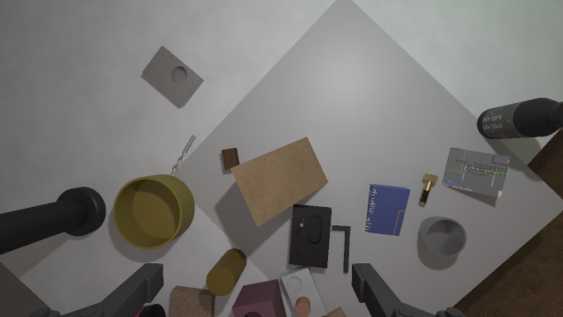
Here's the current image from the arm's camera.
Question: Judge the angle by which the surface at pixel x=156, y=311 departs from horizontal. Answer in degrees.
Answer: 90

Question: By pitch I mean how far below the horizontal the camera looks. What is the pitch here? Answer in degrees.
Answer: 84

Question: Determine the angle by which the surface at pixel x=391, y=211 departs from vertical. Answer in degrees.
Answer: 70

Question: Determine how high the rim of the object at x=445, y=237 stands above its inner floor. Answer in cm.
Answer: 4.5

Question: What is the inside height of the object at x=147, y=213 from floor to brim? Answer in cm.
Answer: 4.9

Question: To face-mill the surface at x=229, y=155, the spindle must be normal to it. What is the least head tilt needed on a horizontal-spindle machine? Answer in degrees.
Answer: 90

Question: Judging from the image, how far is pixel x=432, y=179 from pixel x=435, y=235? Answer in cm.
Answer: 9.8

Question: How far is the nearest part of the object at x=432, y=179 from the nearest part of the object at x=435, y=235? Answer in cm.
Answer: 2.2

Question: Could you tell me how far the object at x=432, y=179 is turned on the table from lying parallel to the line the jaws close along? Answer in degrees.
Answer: 74

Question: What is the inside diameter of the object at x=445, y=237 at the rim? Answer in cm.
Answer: 5.5

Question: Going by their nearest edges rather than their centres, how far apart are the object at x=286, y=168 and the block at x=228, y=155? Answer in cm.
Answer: 1.9

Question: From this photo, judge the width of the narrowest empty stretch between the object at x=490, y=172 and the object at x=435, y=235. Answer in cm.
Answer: 5.2

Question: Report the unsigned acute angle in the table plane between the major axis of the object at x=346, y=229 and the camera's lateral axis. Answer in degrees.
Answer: 88

